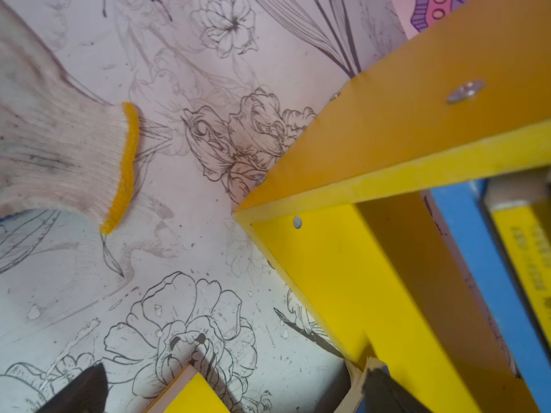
[request] alignment move for the yellow book at pixel x=519, y=203? A rough figure will do. Don't use digits.
[reply] right by eight centimetres, up by six centimetres
[request] Along the viewing direction, how far away is the yellow book at pixel x=519, y=203? A rough figure will do. Don't use digits.
[reply] eight centimetres
